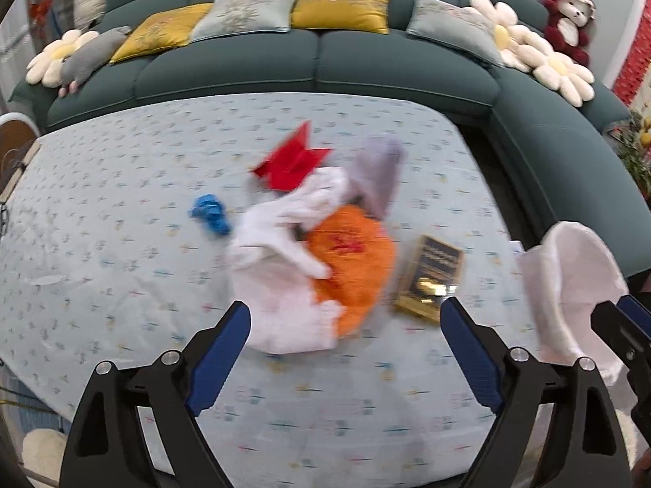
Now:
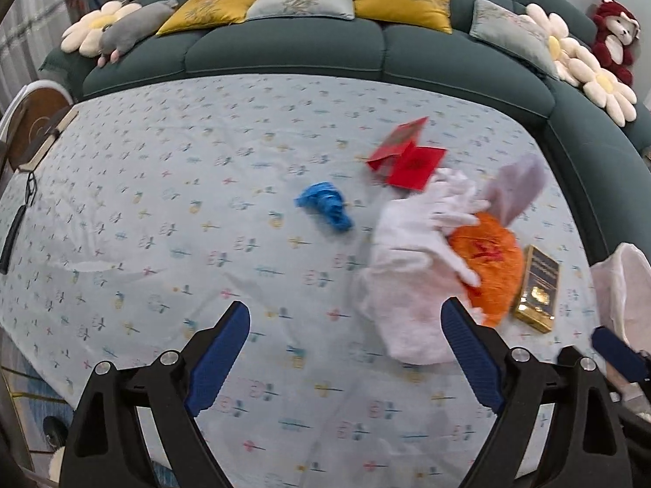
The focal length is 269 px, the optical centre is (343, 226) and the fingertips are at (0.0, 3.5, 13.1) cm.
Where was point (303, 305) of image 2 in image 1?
[185, 300]
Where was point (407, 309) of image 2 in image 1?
[255, 300]
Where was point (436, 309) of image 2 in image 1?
[282, 301]
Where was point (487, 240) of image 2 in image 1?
[345, 232]
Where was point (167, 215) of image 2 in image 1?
[100, 233]
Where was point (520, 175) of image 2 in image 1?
[373, 162]
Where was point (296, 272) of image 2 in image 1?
[183, 273]
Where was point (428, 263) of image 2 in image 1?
[258, 257]
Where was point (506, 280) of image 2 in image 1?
[369, 271]
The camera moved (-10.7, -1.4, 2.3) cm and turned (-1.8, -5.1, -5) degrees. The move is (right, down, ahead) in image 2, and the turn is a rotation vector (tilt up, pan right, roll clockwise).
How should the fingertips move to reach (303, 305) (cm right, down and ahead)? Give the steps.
Match in image 1: (185, 300)
Lens distortion: too large to triangulate
Estimated depth ≈ 21.9 cm
Right of the camera ≈ -3.4 cm
Down from the camera ≈ 6.7 cm
Offset = (right, down, depth) - fingertips = (-3.4, 6.7, 21.9) - (0.0, 3.5, 13.1) = (-3.4, 3.2, 8.8) cm
Between the fingers? no
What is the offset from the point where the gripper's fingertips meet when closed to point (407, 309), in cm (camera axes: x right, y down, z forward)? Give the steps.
Match in image 1: (255, 300)
Lens distortion: too large to triangulate
Estimated depth ≈ 19.6 cm
Right of the camera ≈ 5.0 cm
Down from the camera ≈ 6.3 cm
Offset = (right, down, depth) - fingertips = (5.0, 6.3, 19.6) - (0.0, 3.5, 13.1) = (5.0, 2.8, 6.5) cm
Between the fingers? no
